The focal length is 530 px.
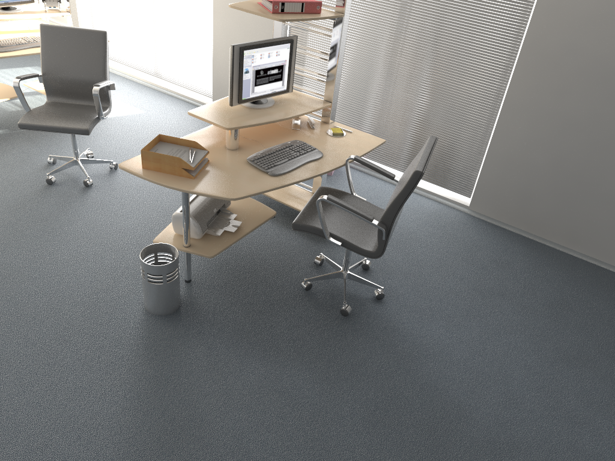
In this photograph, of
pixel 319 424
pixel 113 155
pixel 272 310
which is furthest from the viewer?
pixel 113 155

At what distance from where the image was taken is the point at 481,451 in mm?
2562

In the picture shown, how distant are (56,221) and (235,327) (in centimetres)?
161

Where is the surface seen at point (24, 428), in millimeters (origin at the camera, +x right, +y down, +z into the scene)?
(-1278, 898, 2409)

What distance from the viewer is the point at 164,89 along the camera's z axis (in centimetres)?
581

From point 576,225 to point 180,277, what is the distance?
2.88 meters

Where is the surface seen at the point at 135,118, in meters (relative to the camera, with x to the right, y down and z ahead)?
(-1.68, -1.09, 5.20)

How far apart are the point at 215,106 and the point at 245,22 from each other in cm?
181

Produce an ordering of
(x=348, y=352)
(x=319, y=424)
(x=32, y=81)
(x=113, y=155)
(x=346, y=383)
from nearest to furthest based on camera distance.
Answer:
(x=319, y=424) < (x=346, y=383) < (x=348, y=352) < (x=113, y=155) < (x=32, y=81)

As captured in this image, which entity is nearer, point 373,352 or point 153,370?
point 153,370

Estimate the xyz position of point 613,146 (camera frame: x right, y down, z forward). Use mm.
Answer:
(2061, -564, 3588)

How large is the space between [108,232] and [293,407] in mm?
1864

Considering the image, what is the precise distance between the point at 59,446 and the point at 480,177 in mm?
3378

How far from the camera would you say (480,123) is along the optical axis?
161 inches

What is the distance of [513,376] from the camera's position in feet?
9.75

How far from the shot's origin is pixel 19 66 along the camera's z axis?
6.00 m

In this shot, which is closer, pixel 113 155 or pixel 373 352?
pixel 373 352

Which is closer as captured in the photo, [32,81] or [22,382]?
[22,382]

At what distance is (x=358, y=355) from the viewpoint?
9.77 feet

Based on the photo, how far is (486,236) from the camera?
4.12m

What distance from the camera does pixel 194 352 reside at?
9.44ft

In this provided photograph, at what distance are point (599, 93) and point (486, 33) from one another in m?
0.86

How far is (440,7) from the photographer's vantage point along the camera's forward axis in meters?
3.89
